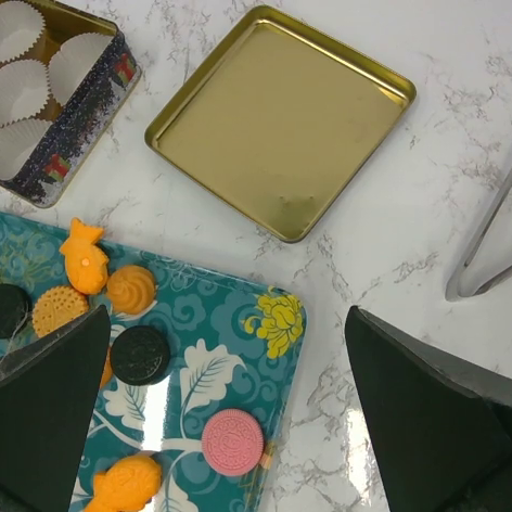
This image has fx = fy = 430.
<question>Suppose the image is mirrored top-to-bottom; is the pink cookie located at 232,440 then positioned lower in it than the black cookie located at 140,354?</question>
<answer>no</answer>
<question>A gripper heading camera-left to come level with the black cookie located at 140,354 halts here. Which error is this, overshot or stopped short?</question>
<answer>stopped short</answer>
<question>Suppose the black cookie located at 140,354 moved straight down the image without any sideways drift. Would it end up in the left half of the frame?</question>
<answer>yes</answer>
